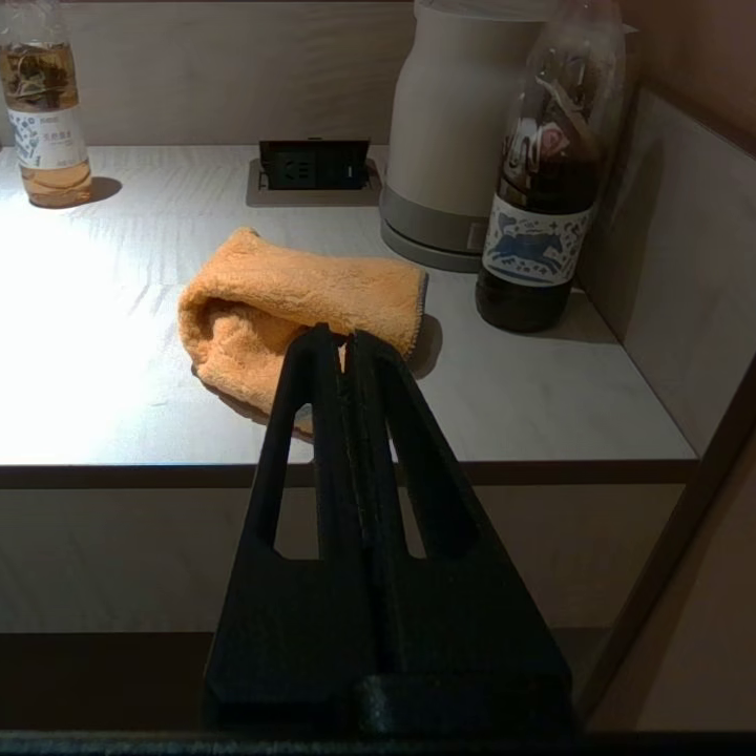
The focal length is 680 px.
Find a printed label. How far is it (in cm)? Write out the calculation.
Pixel: (50, 145)
Opposite edges: (16, 142), (79, 132)
Size in pixels = √((79 - 16)² + (142 - 132)²) = 64 px
True size ≈ 5.8 cm
Distance from the camera = focal length × true size / size in pixels = 680 × 5.8 / 64 = 61.6 cm
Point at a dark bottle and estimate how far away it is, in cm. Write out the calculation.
Pixel: (564, 127)
Opposite edges: (504, 150), (604, 176)
Size in pixels = √((604 - 504)² + (176 - 150)²) = 103 px
True size ≈ 6.2 cm
Distance from the camera = focal length × true size / size in pixels = 680 × 6.2 / 103 = 40.9 cm
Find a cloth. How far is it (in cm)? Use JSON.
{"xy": [270, 290], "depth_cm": 42.1}
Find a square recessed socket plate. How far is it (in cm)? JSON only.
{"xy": [260, 197], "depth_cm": 67.3}
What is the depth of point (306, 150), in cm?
69.3
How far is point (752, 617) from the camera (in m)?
0.390
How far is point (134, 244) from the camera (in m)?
0.594
